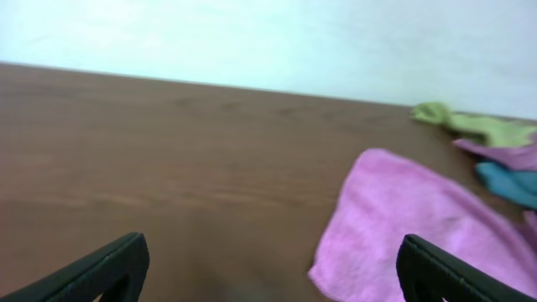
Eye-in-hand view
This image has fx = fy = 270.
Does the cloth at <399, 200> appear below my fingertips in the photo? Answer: no
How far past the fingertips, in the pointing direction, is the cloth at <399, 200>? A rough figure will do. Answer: approx. 25 cm
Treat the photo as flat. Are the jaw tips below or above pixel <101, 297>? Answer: above
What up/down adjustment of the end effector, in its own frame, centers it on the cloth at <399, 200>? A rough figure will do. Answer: down by 17 cm
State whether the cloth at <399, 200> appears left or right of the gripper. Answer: right
